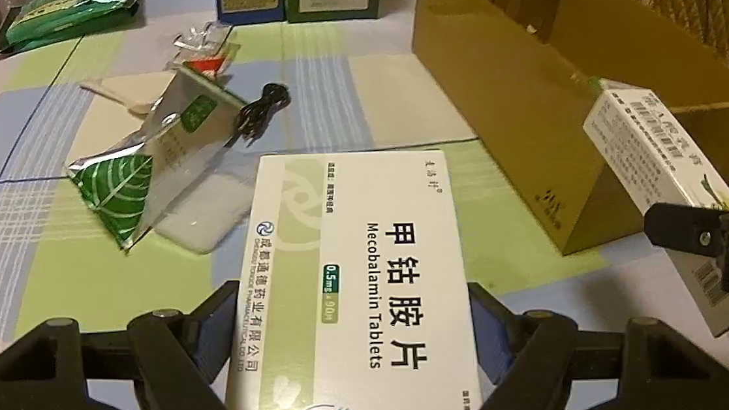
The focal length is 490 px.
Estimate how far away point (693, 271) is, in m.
0.161
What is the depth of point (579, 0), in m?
0.548
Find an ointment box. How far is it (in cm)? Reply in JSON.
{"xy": [659, 174], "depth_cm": 18.3}
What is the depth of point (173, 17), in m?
0.645
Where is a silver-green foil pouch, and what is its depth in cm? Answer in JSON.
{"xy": [150, 168], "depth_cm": 35.3}
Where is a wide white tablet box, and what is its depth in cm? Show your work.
Pixel: (359, 272)
Edges: (240, 289), (467, 293)
Apparent span = √((467 − 240)² + (293 − 289)²) = 227 px
True span ≈ 6.7 cm
Depth = focal length × true span / apparent span = 490 × 6.7 / 227 = 14.5 cm
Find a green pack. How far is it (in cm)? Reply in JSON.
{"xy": [72, 14], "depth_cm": 56.8}
